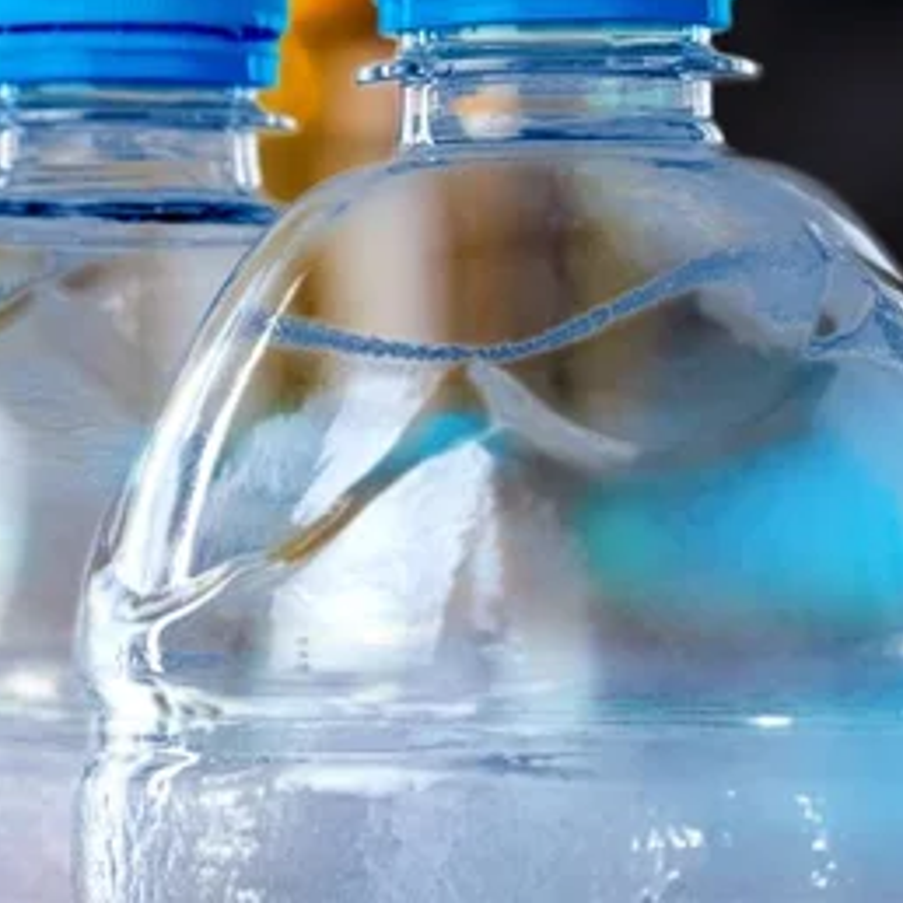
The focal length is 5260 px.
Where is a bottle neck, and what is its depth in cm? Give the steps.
Position in the image: (558, 85)
Edges: (365, 82), (757, 71)
Apparent span = √((757 − 365)² + (82 − 71)²) = 392 px
Actual span ≈ 3.3 cm
Depth = focal length × actual span ÷ apparent span = 5260 × 3.3 ÷ 392 = 44.3 cm
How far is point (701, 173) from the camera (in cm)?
44.4
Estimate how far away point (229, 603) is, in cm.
43.4
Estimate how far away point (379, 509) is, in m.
0.433
